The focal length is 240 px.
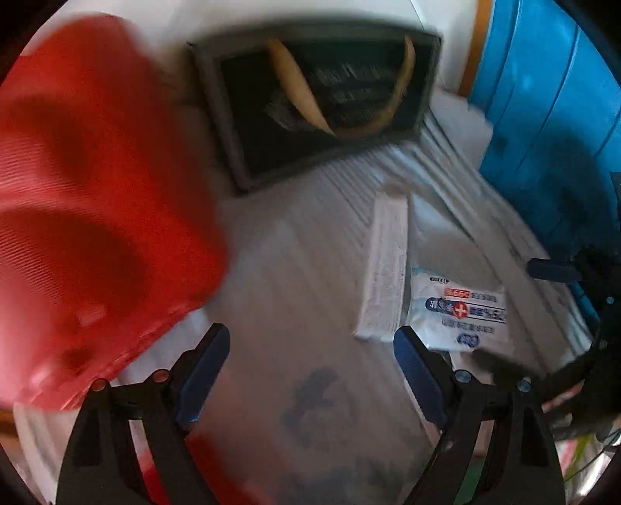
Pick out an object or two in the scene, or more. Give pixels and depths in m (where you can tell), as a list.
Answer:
- white-and-blue wipes packet (462, 315): 0.158 m
- long white box (384, 267): 0.198 m
- yellow cord handle (300, 89)
- blue bin wall (551, 127)
- red case (97, 201)

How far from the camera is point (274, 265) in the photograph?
0.675 feet

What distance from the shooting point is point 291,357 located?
6.74 inches

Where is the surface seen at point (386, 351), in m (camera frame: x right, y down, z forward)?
(0.059, 0.068, 0.170)

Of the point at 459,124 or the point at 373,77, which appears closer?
the point at 373,77

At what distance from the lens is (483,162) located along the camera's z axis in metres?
0.229

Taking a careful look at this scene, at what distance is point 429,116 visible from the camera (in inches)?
12.39

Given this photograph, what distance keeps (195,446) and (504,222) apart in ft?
1.253

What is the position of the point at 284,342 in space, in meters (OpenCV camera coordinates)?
(-0.020, 0.060, 0.177)

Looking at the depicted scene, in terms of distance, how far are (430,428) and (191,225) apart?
0.219 metres

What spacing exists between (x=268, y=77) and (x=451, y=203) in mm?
222

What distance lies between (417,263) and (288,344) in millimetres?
131

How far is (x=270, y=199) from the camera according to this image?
0.788 feet

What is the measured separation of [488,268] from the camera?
19.2cm

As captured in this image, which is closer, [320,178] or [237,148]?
[237,148]

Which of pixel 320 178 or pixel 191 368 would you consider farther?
pixel 320 178

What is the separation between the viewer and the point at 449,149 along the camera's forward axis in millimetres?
269

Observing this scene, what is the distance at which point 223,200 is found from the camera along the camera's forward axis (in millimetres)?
242
